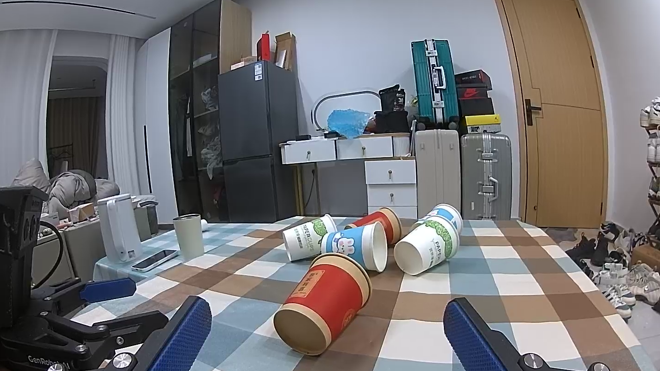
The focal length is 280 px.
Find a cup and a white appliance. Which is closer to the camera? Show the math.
Cup: pixel (303, 241), depth ~ 46.4 cm
White appliance: pixel (118, 225), depth ~ 74.5 cm
Comparison: 46.4 < 74.5
Closer: cup
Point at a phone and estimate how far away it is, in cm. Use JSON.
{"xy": [146, 264], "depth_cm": 74.2}
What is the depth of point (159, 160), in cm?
266.6
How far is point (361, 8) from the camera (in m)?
2.045
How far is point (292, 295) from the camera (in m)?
0.245
